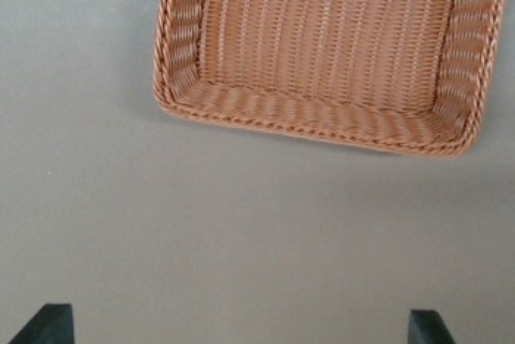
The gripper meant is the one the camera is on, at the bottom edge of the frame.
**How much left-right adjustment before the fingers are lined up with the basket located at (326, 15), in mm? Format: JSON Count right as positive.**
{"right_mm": 59}

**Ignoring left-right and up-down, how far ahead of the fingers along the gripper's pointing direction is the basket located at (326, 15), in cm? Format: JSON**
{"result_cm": 41.9}

